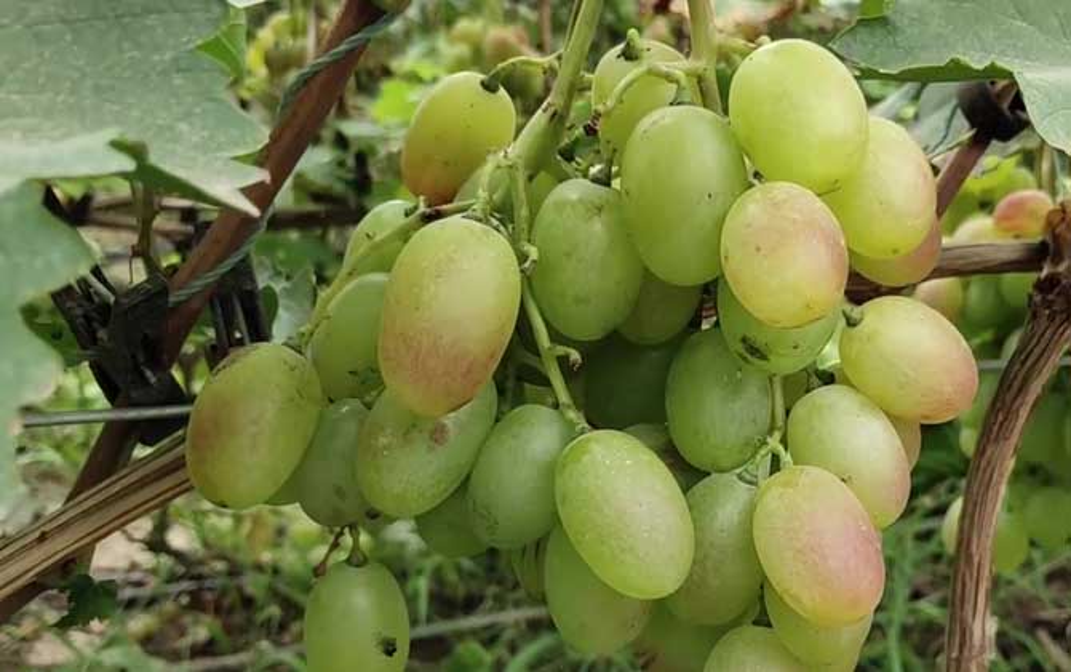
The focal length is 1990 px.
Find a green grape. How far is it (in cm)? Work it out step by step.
Location: (448, 314)
Opposite edges: (419, 412), (475, 223)
Size in the image = sqrt((475 - 419)^2 + (412 - 223)^2) = 197 px
Actual size ≈ 3.0 cm
Distance = focal length * actual size / size in the image = 1990 * 3.0 / 197 = 30.3 cm
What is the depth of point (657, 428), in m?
0.33
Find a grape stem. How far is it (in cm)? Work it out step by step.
Location: (550, 359)
Opposite edges: (521, 280), (579, 431)
Size in the image = sqrt((579 - 521)^2 + (431 - 280)^2) = 162 px
Actual size ≈ 2.6 cm
Distance = focal length * actual size / size in the image = 1990 * 2.6 / 162 = 31.9 cm
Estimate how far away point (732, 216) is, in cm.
30.0
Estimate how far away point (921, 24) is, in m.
0.33
